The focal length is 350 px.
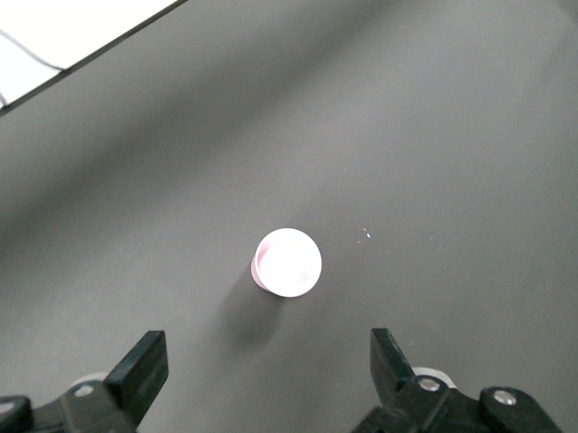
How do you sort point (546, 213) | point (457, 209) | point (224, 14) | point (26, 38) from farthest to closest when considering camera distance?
point (546, 213) → point (457, 209) → point (224, 14) → point (26, 38)

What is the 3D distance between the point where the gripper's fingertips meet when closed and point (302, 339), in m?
0.31

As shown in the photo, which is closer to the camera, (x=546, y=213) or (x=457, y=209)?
(x=457, y=209)

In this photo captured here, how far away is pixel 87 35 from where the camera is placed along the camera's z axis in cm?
46.3

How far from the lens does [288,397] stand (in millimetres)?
432

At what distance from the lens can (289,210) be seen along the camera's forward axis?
490 mm

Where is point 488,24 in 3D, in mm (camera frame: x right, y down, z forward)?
(404, -403, 714)

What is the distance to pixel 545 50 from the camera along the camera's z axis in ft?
2.46

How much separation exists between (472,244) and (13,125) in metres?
0.67

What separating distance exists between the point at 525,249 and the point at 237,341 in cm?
51.4

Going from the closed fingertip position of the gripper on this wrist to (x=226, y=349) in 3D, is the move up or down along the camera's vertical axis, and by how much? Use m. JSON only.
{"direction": "down", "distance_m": 0.095}

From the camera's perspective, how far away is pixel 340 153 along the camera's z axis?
0.54 m

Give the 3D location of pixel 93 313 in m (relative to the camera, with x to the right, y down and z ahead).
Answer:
(-0.223, 0.105, 0.391)

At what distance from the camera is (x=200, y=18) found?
51.8 centimetres

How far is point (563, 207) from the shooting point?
656 mm

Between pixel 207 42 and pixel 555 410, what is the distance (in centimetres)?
77.7

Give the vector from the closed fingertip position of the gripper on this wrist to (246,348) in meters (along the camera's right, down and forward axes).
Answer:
(-0.046, 0.096, 0.267)

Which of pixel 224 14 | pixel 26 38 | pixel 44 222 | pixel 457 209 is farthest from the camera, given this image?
pixel 457 209

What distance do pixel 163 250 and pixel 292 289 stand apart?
6.63 inches

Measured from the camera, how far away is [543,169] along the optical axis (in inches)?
26.18

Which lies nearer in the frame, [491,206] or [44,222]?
[44,222]

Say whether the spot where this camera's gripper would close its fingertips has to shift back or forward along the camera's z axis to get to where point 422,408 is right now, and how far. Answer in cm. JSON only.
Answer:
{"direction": "back", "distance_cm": 7.0}

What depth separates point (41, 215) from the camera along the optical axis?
398 millimetres

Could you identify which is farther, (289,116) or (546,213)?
(546,213)

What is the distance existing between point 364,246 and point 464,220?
0.20 metres

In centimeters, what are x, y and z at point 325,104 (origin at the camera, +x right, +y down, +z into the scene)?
(5.3, -18.3, 54.9)

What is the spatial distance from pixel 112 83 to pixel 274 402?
1.504ft
